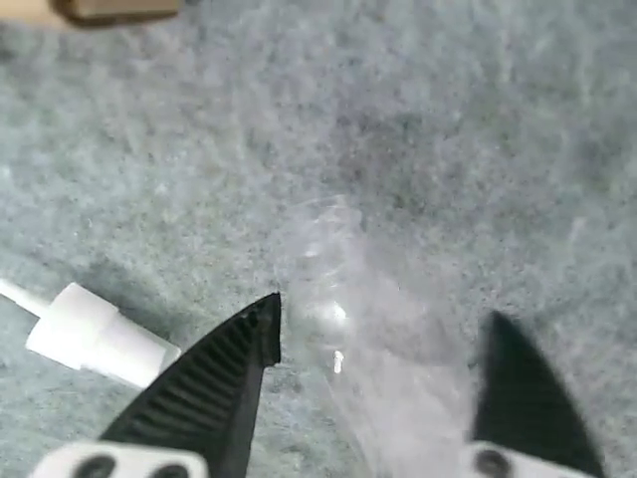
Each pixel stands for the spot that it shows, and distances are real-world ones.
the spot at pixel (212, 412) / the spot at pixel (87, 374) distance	103 millimeters
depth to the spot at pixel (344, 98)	119 millimeters
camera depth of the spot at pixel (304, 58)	115 millimeters
